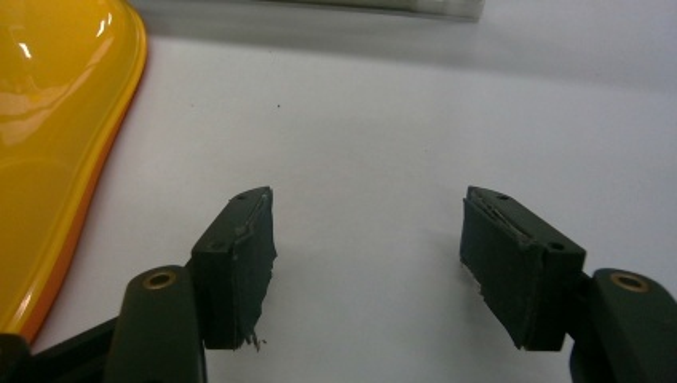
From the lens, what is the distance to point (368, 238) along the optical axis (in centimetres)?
12.0

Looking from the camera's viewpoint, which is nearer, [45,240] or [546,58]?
[45,240]

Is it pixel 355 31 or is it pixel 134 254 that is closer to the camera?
pixel 134 254

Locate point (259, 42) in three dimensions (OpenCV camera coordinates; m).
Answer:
(-0.041, -0.079, 0.183)

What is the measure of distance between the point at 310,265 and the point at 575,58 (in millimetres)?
154

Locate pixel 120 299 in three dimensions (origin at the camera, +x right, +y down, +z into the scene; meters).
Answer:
(-0.073, 0.036, 0.115)

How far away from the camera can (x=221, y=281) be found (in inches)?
2.64

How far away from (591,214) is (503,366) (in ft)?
0.20

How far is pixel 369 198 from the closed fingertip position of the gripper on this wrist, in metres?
0.02

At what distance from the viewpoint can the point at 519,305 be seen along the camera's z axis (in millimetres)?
69

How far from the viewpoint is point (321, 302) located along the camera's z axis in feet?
0.36

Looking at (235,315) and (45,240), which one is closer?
(235,315)

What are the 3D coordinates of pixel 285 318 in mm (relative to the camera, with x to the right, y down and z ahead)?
(-17, 40, 108)

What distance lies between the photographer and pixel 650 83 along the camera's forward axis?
14.9 cm

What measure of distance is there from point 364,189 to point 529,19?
0.433 feet

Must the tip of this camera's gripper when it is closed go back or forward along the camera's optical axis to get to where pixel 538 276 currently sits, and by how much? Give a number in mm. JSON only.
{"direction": "back", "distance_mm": 48}

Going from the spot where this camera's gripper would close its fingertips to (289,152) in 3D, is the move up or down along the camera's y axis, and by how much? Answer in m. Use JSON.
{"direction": "up", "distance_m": 0.022}

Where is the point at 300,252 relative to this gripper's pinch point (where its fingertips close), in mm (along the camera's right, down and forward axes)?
(-22, 15, 7)

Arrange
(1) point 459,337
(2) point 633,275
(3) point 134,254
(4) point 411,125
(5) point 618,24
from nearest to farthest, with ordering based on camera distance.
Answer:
(2) point 633,275 < (1) point 459,337 < (3) point 134,254 < (4) point 411,125 < (5) point 618,24

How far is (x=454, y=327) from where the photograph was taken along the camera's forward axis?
0.10 meters

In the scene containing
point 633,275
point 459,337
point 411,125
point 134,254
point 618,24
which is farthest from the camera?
point 618,24

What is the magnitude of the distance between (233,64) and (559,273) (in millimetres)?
165

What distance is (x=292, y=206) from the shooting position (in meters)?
0.13

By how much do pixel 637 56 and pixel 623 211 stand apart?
8.7cm

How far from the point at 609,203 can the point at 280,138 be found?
0.12 meters

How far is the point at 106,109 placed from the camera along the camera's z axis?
157 millimetres

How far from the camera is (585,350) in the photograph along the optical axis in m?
0.06
